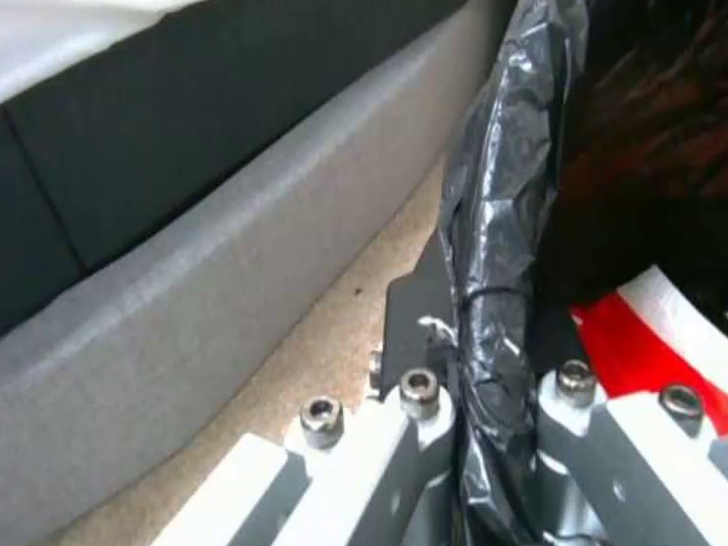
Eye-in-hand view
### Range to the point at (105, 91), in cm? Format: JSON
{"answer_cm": 35.3}

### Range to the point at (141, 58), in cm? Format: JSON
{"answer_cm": 36.1}

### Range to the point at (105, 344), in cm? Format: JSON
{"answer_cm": 39.3}

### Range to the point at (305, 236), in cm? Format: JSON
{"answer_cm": 50.7}

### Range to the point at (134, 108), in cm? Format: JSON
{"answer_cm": 37.1}

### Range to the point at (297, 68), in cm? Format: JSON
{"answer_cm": 46.6}

